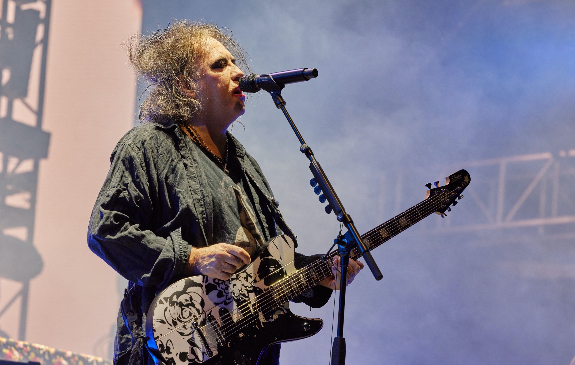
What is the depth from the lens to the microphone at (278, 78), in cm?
414.3
